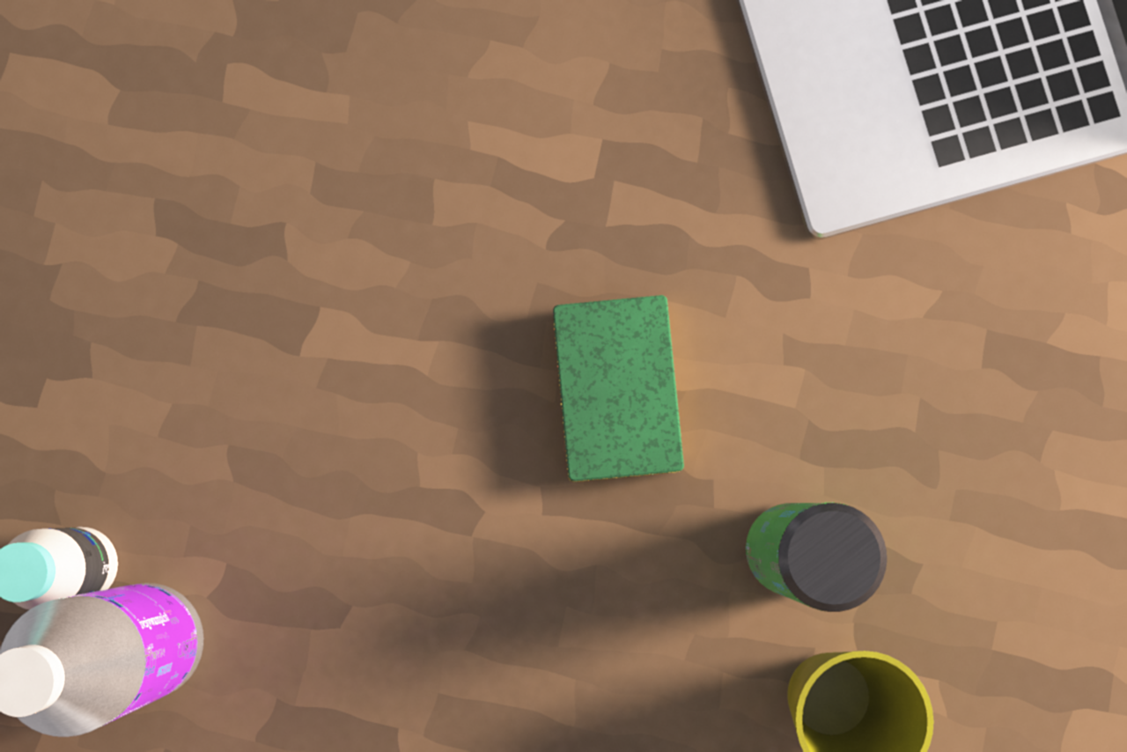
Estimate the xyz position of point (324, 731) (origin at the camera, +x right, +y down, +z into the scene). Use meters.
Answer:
(-0.137, 0.203, 0.821)

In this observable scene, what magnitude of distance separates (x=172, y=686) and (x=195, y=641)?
2.9 cm

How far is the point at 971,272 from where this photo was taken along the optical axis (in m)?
0.84

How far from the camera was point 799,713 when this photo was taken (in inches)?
28.64

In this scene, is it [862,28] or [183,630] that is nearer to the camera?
[183,630]

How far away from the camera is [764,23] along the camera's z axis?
84.5 centimetres

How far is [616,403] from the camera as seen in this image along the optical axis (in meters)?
0.81

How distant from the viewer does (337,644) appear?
0.82 m

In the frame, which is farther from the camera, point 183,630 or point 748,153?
point 748,153

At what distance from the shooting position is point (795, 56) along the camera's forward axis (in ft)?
2.77

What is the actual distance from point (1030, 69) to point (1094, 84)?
0.126ft

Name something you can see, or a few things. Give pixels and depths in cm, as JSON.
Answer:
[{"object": "sponge", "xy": [618, 388], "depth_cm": 81.0}, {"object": "can", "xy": [818, 554], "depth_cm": 69.6}]

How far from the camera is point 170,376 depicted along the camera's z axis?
0.84m

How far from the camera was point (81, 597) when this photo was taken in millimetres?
704

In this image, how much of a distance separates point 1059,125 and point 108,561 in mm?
603

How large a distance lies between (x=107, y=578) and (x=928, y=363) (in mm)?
488

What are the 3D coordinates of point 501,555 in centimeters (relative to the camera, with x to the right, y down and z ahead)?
(-3.6, 10.3, 82.9)

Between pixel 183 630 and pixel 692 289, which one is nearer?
pixel 183 630
